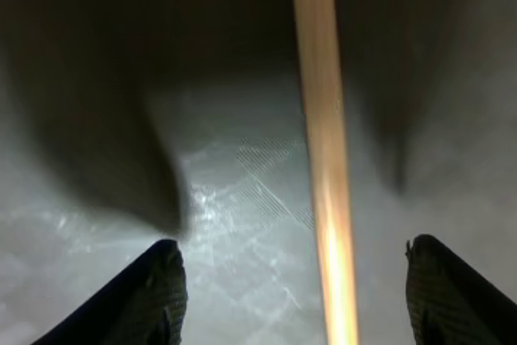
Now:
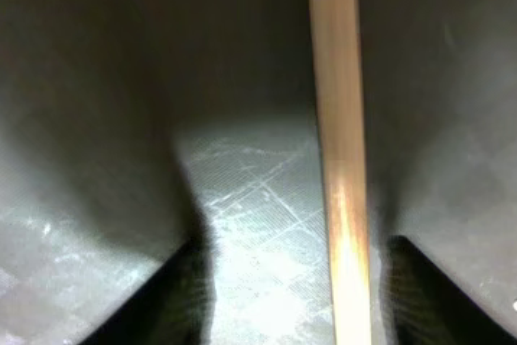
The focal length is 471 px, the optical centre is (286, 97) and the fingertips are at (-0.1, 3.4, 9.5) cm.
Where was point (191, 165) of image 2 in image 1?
[190, 163]
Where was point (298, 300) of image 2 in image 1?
[290, 288]
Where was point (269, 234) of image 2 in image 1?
[262, 225]
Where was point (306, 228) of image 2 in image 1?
[296, 220]
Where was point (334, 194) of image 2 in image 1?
[320, 187]
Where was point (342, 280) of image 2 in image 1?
[330, 267]
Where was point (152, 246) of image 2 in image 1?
[156, 237]
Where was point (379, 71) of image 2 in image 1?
[356, 78]
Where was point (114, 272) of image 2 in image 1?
[122, 262]
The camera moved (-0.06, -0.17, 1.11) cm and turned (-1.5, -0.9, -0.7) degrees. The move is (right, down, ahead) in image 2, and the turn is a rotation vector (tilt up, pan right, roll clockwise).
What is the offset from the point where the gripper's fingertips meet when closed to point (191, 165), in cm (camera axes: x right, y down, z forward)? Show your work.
Same point in image 1: (190, 163)
Lens distortion: small
With the camera's turn undone = (190, 163) rotated by (1.5, 0.9, 0.7) degrees = (197, 149)
Parallax in y = 149 - 165 = -16 px
Pixels from centre = 149 - 97 = 52 px
Depth = (focal length × move down - pixels from centre × move ahead) / parallax = (471 × (-0.17) - 52 × 1.11) / (-16) = (-80.07 - 57.72) / (-16) = -137.79 / (-16) = 8.6 cm
Right of the camera = (x - centre x) × depth / focal length = (191 - 286) × 8.6 / 471 = -1.7 cm
Down from the camera = (y - centre y) × depth / focal length = (165 - 97) × 8.6 / 471 = 1.2 cm
From the fingertips = (right, down, depth) - fingertips = (-1.7, 1.2, 8.6) - (-0.1, 3.4, 9.5) = (-1.6, -2.2, -0.9) cm
Between the fingers? no
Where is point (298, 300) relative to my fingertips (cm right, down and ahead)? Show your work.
Same point in image 1: (290, 288)
Lens distortion: small
With the camera's turn undone = (290, 288) rotated by (1.5, 0.9, 0.7) degrees = (295, 274)
Parallax in y = 274 - 300 = -26 px
Pixels from centre = 274 - 97 = 177 px
Depth = (focal length × move down - pixels from centre × move ahead) / parallax = (471 × (-0.17) - 177 × 1.11) / (-26) = (-80.07 - 196.47) / (-26) = -276.54 / (-26) = 10.6 cm
Right of the camera = (x - centre x) × depth / focal length = (298 - 286) × 10.6 / 471 = 0.3 cm
Down from the camera = (y - centre y) × depth / focal length = (300 - 97) × 10.6 / 471 = 4.6 cm
From the fingertips = (right, down, depth) - fingertips = (0.3, 4.6, 10.6) - (-0.1, 3.4, 9.5) = (0.4, 1.2, 1.1) cm
Between the fingers? maybe
